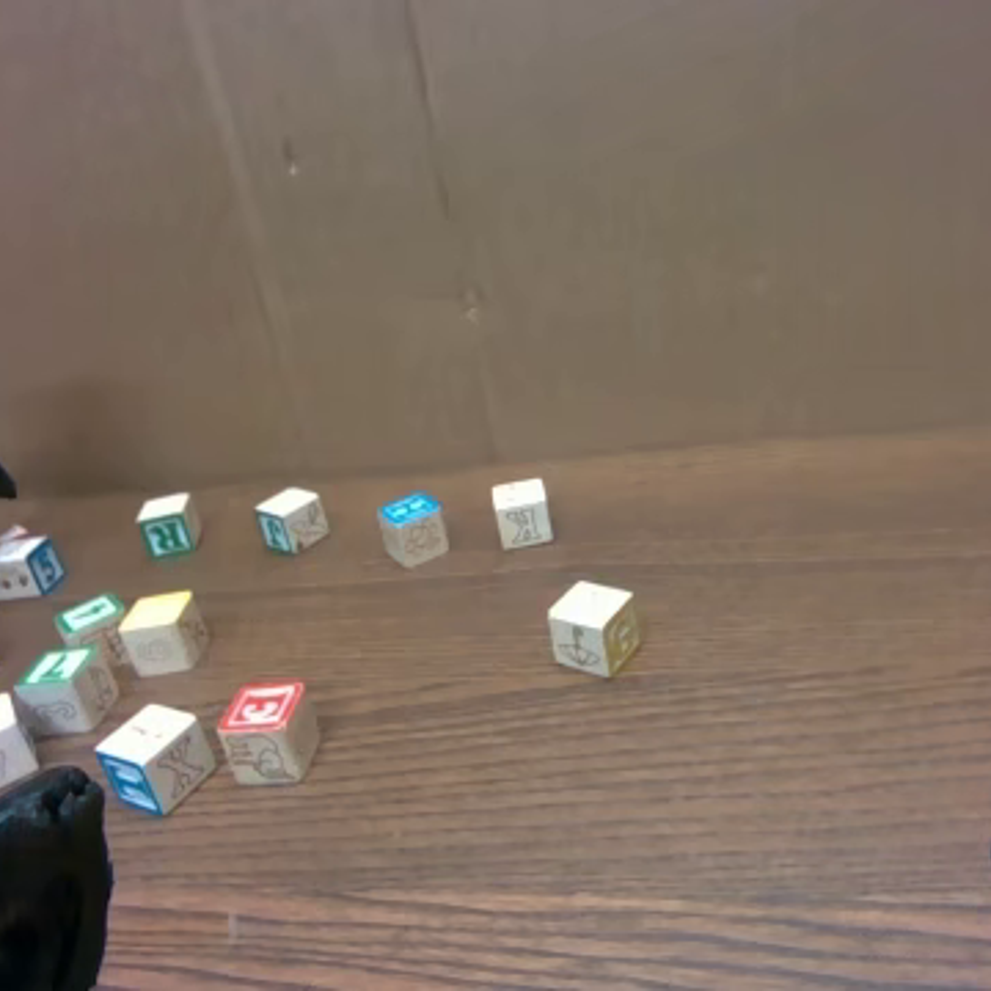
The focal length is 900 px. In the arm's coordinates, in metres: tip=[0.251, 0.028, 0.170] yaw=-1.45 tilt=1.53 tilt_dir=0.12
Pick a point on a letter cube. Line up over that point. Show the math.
Letter cube: at (155, 755)
Spot straight below the gripper: below the image
Error right in the image ~ -0.194 m
Error up in the image ~ 0.205 m
Image right, in the arm's axes = (cos(yaw), sin(yaw)) = (cos(-1.45), sin(-1.45)) = (0.121, -0.993)
Image up, in the arm's axes = (-sin(yaw), cos(yaw)) = (0.993, 0.121)
Move = error right * image right + error up * image up = -0.194 * (0.121, -0.993) + 0.205 * (0.993, 0.121) = (0.180, 0.217) m
Goal = tip + move = (0.251, 0.028) + (0.180, 0.217) = (0.431, 0.245) m
Length of the move = sqrt(0.180**2 + 0.217**2) = 0.282 m
Lined up to begin with (within 0.02 m)? 0.282 >= 0.02, so no
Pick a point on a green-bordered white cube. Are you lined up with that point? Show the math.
Green-bordered white cube: at (64, 689)
Spot straight below the gripper: below the image
Error right in the image ~ -0.265 m
Error up in the image ~ 0.261 m
Image right, in the arm's axes = (cos(yaw), sin(yaw)) = (cos(-1.45), sin(-1.45)) = (0.121, -0.993)
Image up, in the arm's axes = (-sin(yaw), cos(yaw)) = (0.993, 0.121)
Move = error right * image right + error up * image up = -0.265 * (0.121, -0.993) + 0.261 * (0.993, 0.121) = (0.227, 0.295) m
Goal = tip + move = (0.251, 0.028) + (0.227, 0.295) = (0.478, 0.323) m
Length of the move = sqrt(0.227**2 + 0.295**2) = 0.372 m
Lined up (within 0.02 m)? 0.372 >= 0.02, so no
